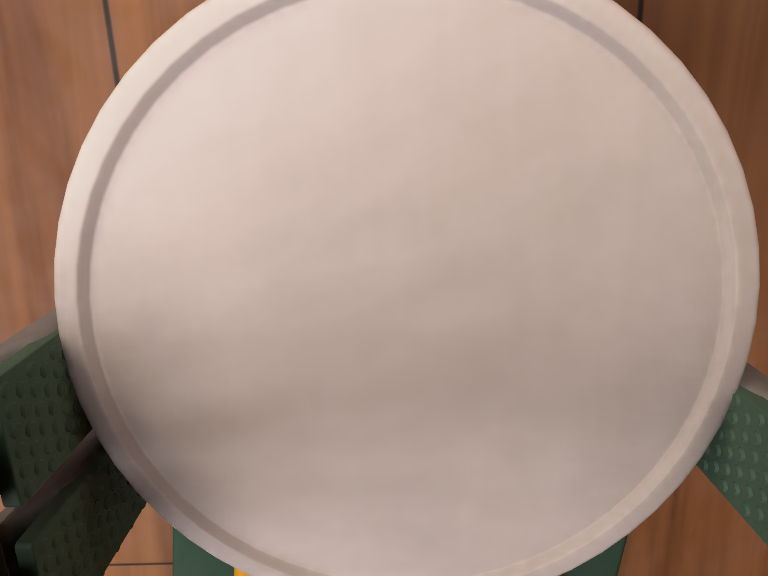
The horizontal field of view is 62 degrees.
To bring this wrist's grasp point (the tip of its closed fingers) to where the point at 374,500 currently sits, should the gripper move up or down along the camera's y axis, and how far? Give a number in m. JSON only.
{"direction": "down", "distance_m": 0.023}

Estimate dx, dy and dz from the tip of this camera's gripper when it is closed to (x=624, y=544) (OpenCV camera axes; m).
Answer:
(0.156, 0.145, 0.247)

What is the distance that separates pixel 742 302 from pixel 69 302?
0.447 feet

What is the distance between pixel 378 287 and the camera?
13.0 cm

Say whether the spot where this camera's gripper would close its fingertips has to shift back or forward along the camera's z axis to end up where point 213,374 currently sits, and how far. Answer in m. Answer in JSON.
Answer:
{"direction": "back", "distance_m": 0.038}

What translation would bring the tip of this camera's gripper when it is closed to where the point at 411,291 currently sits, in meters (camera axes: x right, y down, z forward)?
(0.002, -0.024, -0.044)

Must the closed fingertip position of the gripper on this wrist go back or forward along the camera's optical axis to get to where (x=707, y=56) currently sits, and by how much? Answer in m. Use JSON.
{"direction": "forward", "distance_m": 0.164}

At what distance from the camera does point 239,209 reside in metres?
0.125

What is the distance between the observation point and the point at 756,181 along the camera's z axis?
14.05 inches

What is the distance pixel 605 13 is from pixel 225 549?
0.137 m

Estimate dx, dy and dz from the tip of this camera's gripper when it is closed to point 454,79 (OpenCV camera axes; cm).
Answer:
(0.9, -6.4, -5.6)

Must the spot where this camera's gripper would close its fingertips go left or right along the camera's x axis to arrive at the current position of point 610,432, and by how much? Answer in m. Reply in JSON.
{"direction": "right", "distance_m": 0.046}

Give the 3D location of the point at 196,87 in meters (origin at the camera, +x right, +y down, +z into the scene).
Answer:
(-0.035, -0.037, 0.118)

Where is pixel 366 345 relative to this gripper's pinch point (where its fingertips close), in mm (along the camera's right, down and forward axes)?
(-8, -13, -41)

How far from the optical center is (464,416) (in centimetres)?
13.8

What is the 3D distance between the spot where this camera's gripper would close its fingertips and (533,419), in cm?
4.6

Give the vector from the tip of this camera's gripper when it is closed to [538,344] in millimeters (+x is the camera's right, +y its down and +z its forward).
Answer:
(29, -13, -41)

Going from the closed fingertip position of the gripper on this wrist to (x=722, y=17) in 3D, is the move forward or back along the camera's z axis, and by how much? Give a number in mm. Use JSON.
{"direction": "forward", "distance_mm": 158}

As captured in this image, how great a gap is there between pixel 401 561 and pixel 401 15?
119mm

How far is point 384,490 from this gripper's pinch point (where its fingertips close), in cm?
3.7
